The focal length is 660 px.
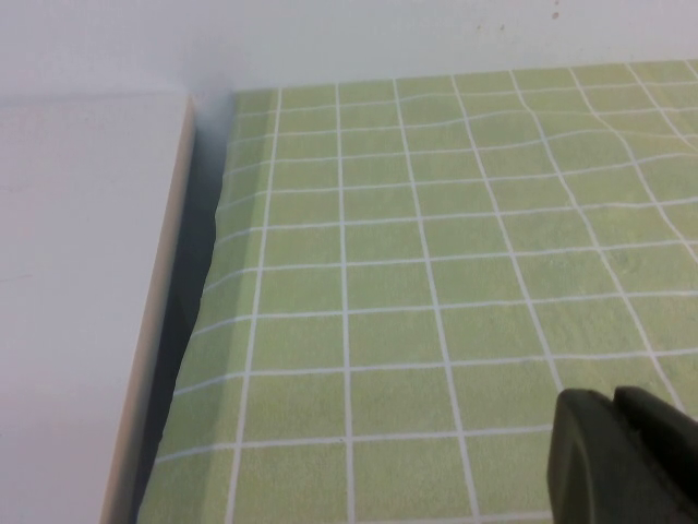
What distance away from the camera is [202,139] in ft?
2.071

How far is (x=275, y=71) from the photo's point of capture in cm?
59.0

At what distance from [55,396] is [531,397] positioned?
0.236m

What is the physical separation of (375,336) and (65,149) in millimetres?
328

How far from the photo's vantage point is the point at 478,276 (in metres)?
0.390

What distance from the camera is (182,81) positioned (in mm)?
593

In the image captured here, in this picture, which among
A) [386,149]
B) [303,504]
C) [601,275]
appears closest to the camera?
[303,504]

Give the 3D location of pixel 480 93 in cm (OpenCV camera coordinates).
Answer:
(11.8, -15.4, 57.4)

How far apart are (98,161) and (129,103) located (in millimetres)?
100

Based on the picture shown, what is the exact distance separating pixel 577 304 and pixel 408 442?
13.4cm

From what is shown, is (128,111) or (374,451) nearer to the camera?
(374,451)

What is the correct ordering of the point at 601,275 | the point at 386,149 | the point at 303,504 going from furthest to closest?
the point at 386,149, the point at 601,275, the point at 303,504

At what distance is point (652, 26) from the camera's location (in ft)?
1.906

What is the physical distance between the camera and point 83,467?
0.989 feet

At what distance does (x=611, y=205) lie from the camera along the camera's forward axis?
0.437 metres

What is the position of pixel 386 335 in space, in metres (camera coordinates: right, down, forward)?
(0.023, 0.035, 0.356)

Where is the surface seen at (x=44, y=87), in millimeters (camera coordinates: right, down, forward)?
(-267, -164, 592)

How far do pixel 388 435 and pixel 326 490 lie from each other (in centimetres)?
4.0

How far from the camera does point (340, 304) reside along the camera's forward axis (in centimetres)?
37.7

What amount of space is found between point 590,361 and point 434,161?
21.1 cm

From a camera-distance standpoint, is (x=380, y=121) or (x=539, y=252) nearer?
(x=539, y=252)

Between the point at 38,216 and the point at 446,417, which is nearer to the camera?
the point at 446,417

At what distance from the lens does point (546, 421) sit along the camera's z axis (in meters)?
0.307
